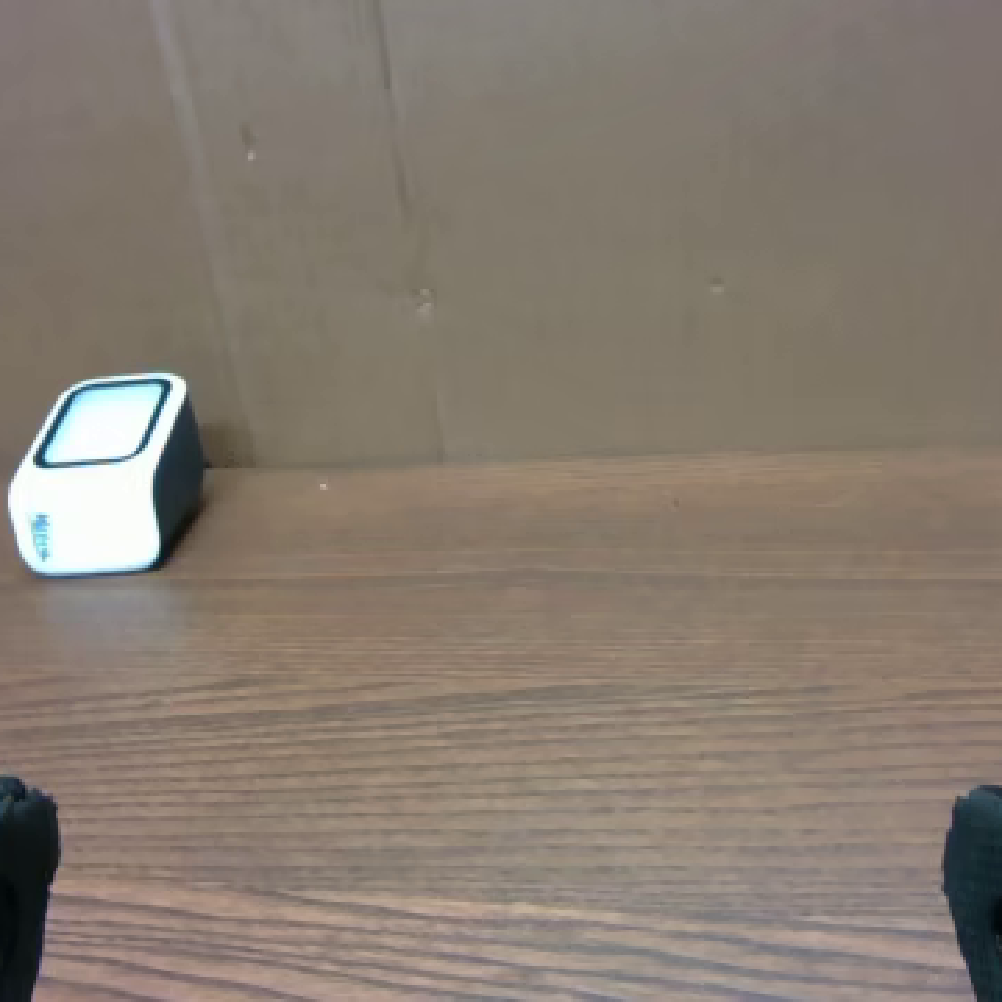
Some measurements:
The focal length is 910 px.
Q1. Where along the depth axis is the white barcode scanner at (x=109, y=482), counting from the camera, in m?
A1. Its depth is about 0.531 m.

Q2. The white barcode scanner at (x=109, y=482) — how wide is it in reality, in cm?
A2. 11.2 cm, roughly.

